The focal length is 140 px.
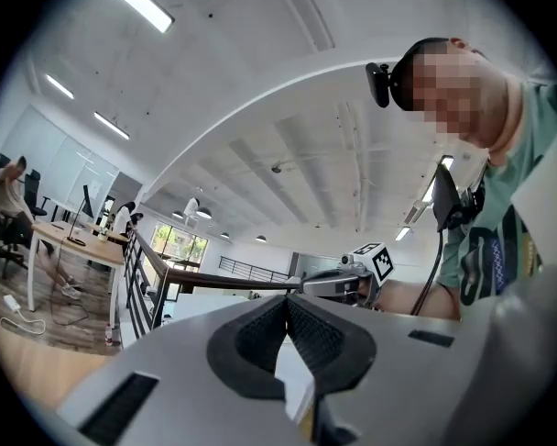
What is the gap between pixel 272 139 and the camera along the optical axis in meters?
2.756

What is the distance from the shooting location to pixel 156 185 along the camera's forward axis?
104.53 inches

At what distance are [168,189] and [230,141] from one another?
7.009 meters

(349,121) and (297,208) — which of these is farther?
(297,208)

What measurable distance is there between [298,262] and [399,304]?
719.0 centimetres

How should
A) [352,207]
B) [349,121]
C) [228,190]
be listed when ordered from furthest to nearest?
[228,190] > [352,207] > [349,121]

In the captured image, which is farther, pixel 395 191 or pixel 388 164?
pixel 395 191

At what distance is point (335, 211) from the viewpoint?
16.150 feet

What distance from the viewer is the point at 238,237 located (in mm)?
8306

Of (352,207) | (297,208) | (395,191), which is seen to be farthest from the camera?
(297,208)

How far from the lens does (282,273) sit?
663.5cm

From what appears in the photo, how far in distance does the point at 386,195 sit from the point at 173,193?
28.957 ft

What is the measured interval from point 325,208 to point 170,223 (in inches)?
291.69

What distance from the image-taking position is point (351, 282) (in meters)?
0.220

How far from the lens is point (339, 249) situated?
581.3 centimetres

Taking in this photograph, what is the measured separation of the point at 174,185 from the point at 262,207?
4.257 meters

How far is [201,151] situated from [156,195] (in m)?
6.654

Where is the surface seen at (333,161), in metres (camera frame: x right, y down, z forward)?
(1.229, -1.389, 2.801)

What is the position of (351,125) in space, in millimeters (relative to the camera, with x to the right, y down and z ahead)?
(1095, -1496, 1694)

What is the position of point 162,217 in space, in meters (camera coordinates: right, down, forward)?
(-5.839, -0.273, 5.815)

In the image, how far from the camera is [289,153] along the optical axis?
3011 millimetres

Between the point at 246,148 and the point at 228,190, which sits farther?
the point at 228,190

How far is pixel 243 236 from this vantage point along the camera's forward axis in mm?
8202
